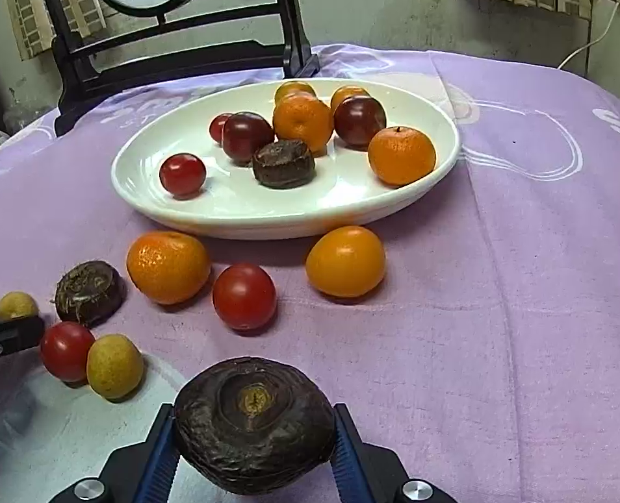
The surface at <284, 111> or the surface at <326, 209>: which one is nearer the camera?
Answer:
The surface at <326, 209>.
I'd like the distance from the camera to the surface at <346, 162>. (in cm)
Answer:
29.3 centimeters.
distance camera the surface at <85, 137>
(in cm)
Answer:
42.1 centimeters.
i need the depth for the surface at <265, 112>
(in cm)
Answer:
37.5 centimeters.
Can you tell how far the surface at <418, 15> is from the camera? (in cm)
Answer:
90.0 centimeters.
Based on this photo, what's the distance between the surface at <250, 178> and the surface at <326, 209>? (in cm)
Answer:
11.0 centimeters.
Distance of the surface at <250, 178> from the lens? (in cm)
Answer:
28.6 centimeters.
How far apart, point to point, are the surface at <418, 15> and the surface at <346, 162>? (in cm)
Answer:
87.2 centimeters.
